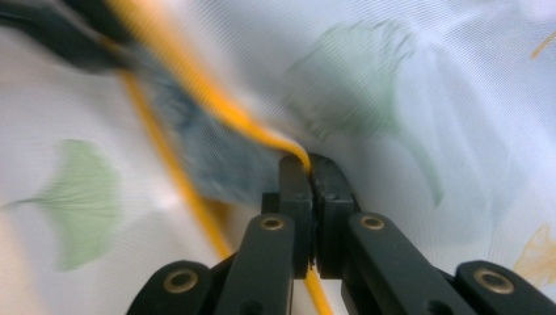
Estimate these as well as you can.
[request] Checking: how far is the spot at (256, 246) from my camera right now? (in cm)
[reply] 6.1 cm
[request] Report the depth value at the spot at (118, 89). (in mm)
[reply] 135 mm
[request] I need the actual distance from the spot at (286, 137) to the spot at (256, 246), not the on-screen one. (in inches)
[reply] 2.1 in
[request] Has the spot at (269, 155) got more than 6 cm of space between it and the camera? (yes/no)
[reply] yes
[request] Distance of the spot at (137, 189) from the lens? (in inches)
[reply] 5.5 in
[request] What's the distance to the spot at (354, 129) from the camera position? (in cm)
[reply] 9.7 cm
